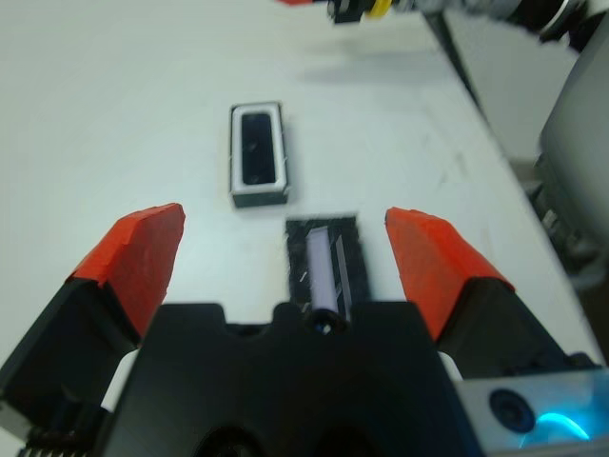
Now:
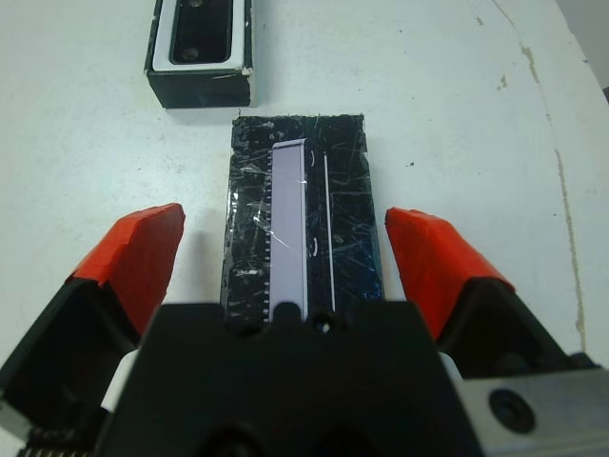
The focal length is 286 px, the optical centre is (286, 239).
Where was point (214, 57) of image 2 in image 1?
[269, 180]
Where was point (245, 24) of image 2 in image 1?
[285, 159]
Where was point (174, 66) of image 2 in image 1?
[245, 186]
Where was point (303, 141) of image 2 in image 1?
[326, 227]
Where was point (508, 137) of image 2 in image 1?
[450, 218]
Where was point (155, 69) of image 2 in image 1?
[234, 188]
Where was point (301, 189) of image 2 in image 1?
[327, 257]
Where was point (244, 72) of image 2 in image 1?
[287, 188]
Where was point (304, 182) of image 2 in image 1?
[329, 252]
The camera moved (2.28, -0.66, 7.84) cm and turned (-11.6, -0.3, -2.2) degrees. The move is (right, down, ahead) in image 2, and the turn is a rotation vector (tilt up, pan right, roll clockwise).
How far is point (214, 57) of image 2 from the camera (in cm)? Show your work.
In image 1: (269, 180)
Lens distortion: small
With the camera's turn undone = (269, 180) rotated by (11.6, 0.3, 2.2) degrees = (273, 115)
Parallax in x = 273 - 214 = 59 px
Pixels from centre = 273 - 286 = -13 px
Depth = (focal length · move right - pixels from centre · move ahead) / parallax = (286 · 2.28 - (-13) · 7.84) / 59 = (652.08 - (-101.92)) / 59 = 754 / 59 = 12.8 cm
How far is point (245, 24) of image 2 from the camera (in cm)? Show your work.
In image 1: (285, 159)
Lens distortion: small
With the camera's turn undone = (285, 159) rotated by (11.6, 0.3, 2.2) degrees = (291, 92)
Parallax in y = 92 - 24 = 68 px
Pixels from centre = 92 - 239 = -147 px
Depth = (focal length · move down - pixels from centre · move ahead) / parallax = (286 · (-0.66) - (-147) · 7.84) / 68 = (-188.76 - (-1152.48)) / 68 = 963.72 / 68 = 14.2 cm
